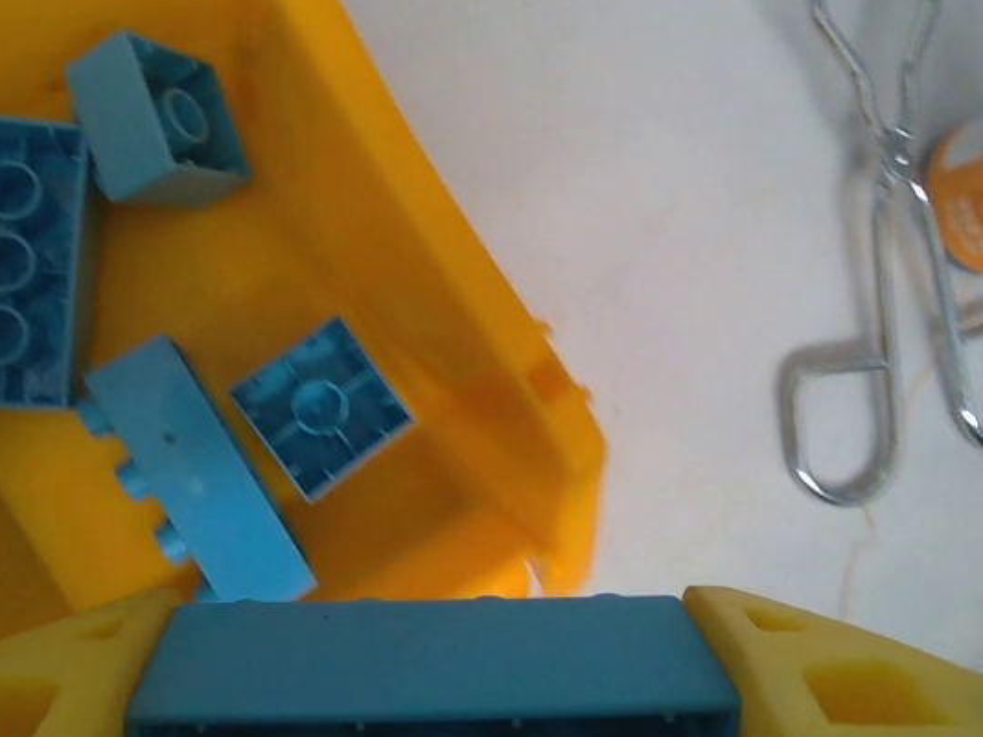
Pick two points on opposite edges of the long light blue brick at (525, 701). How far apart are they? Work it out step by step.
True size ≈ 6.2 cm
Edges: (133, 701), (740, 701)
Size in the image = 740 - 133 = 607 px
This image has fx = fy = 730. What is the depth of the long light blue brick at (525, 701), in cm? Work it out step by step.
Depth = focal length * true size / size in the image = 730 * 6.2 / 607 = 7.5 cm
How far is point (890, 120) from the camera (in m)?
0.239
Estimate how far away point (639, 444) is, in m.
0.213
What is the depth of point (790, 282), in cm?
22.8
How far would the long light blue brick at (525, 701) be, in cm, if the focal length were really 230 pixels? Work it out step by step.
Depth = focal length * true size / size in the image = 230 * 6.2 / 607 = 2.3 cm
